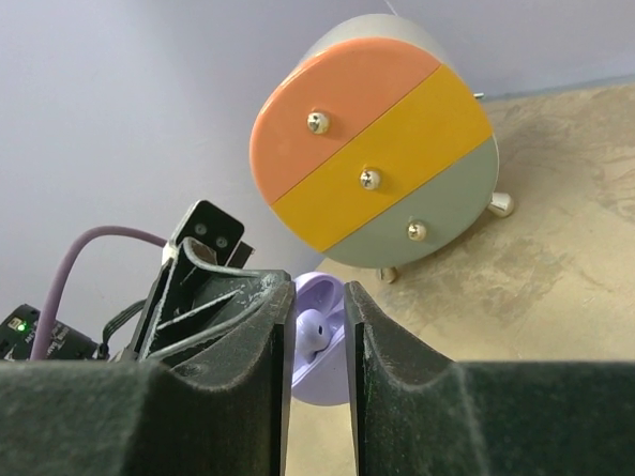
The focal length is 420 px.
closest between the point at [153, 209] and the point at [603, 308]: point at [603, 308]
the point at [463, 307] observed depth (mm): 400
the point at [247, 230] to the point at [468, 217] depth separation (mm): 268
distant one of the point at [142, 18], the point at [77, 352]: point at [142, 18]
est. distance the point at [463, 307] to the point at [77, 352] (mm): 321
